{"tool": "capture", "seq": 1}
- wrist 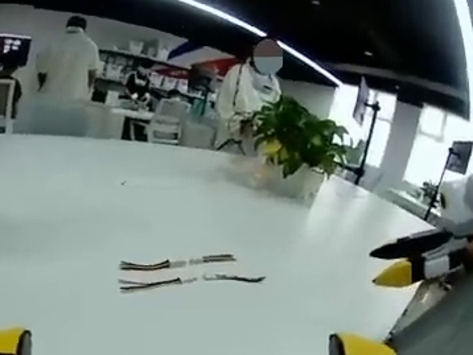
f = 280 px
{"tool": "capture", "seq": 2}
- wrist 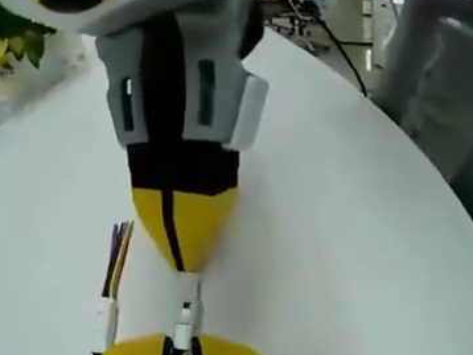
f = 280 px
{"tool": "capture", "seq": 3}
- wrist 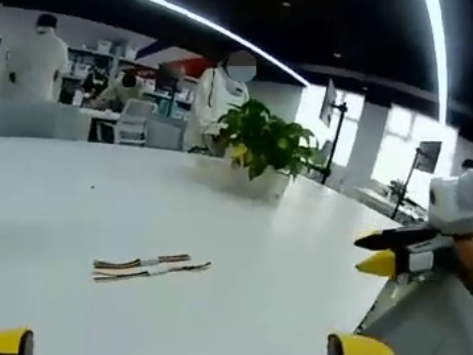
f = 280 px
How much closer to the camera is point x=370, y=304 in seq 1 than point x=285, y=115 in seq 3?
5792 mm

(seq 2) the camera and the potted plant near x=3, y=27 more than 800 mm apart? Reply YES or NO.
NO

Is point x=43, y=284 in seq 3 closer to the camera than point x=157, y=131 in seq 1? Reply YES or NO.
YES

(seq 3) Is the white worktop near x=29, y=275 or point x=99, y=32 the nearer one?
the white worktop near x=29, y=275

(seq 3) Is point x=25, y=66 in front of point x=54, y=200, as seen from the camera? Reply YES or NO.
NO

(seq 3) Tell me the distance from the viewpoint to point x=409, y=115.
4508 mm

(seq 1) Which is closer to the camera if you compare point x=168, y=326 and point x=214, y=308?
point x=168, y=326

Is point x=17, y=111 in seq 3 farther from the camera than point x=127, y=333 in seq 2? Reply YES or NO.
YES

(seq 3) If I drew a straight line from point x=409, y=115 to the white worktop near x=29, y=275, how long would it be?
5753 mm

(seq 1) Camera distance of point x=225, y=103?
1790 mm

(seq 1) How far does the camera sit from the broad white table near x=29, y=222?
334 mm

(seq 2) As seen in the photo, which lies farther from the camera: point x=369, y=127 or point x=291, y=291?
point x=369, y=127

